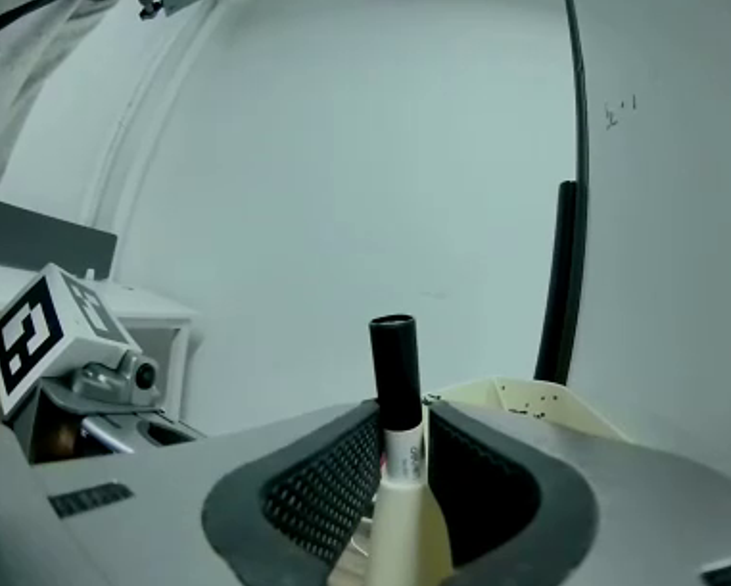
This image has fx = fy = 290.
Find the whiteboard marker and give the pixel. [398, 371]
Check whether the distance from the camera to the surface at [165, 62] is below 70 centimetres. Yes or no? No
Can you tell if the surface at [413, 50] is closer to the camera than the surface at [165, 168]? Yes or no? Yes
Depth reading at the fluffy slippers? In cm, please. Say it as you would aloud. Can't see any fluffy slippers
